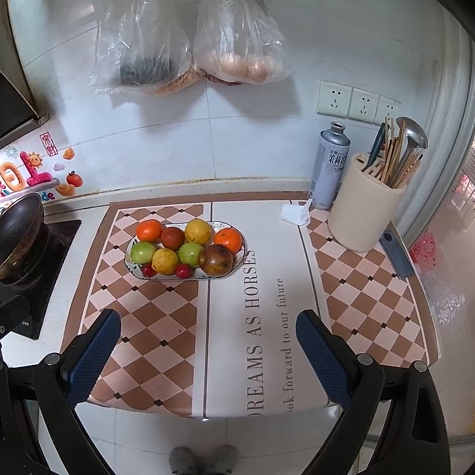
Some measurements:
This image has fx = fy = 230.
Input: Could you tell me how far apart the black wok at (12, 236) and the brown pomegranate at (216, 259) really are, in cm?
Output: 69.2 centimeters
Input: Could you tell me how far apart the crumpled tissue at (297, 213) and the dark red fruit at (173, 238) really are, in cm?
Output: 33.1 centimeters
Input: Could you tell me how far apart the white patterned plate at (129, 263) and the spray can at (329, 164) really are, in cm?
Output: 53.9 centimeters
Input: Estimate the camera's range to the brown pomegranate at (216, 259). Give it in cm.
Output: 42.9 centimeters
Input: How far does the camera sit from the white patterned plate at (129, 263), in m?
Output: 0.506 meters
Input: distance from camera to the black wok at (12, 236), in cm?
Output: 55.5 centimeters
